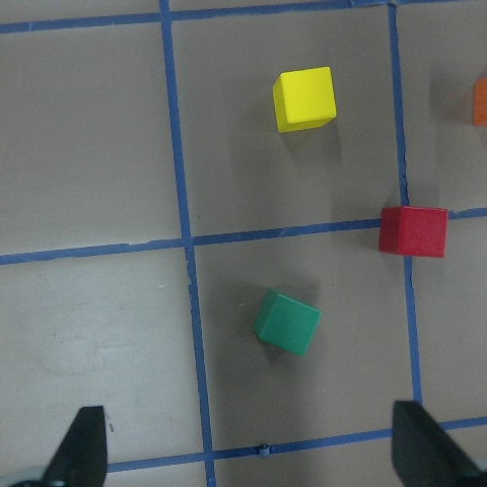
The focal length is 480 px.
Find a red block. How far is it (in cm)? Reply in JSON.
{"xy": [414, 230], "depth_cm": 46.9}
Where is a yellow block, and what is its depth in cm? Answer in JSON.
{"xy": [303, 93], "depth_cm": 45.1}
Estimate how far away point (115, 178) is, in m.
0.49
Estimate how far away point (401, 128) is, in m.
0.51
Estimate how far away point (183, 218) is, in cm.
50.3
